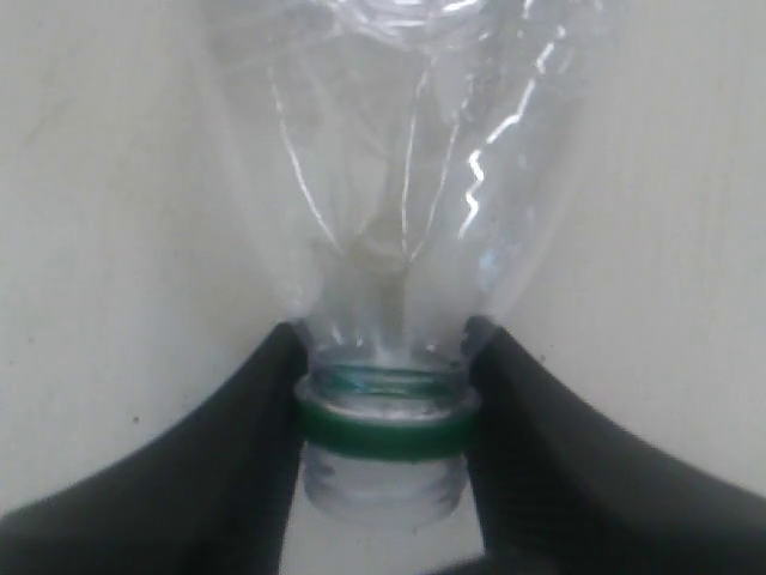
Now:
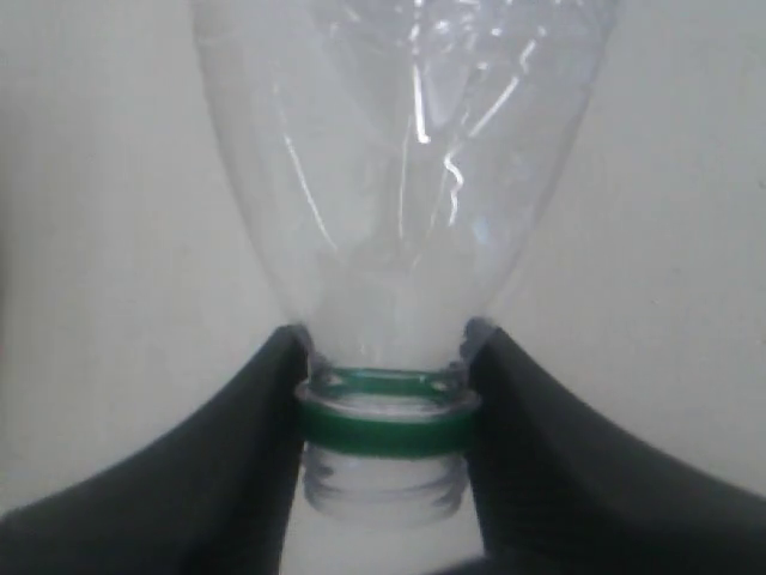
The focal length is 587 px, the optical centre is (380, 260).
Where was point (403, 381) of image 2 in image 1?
moved
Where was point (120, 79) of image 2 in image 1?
out of view
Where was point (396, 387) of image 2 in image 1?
moved
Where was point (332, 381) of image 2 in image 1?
moved
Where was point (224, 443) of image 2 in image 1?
on the gripper
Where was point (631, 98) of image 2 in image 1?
out of view
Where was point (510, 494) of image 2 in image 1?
on the gripper
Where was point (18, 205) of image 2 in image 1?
out of view
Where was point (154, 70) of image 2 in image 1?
out of view
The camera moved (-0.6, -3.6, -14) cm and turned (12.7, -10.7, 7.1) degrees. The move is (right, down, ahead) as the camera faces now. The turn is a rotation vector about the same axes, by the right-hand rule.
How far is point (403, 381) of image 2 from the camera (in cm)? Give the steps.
Same point in image 1: it moved, so can't triangulate
Depth by eye: about 10.8 cm
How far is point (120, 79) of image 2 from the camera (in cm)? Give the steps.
Same point in image 1: out of view, so can't triangulate
Depth by eye: about 31.4 cm
